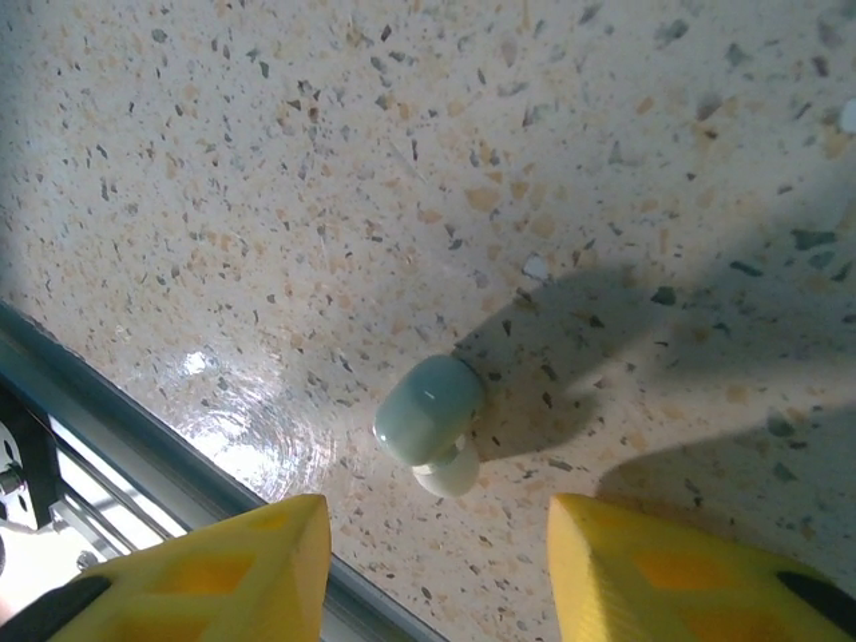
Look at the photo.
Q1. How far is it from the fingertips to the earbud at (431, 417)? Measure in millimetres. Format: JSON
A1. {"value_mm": 21}

